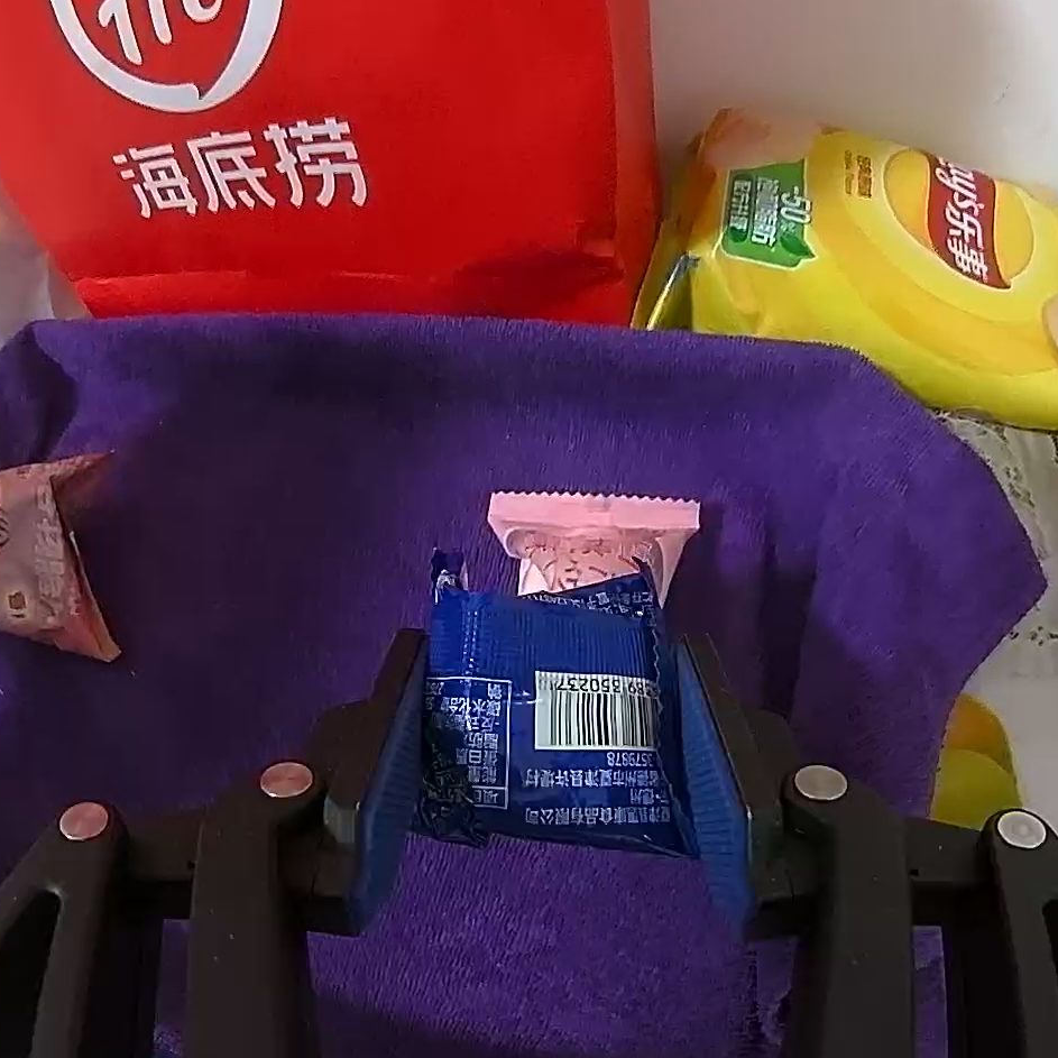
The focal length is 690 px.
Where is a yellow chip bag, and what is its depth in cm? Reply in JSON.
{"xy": [960, 281], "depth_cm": 18.4}
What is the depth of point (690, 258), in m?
0.191
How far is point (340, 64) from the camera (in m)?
0.135
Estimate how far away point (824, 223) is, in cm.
19.0
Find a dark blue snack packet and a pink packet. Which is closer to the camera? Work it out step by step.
Dark blue snack packet: at (554, 732), depth ≈ 9.5 cm
Pink packet: at (568, 540), depth ≈ 16.6 cm
Comparison: 9.5 < 16.6
Closer to the camera: dark blue snack packet
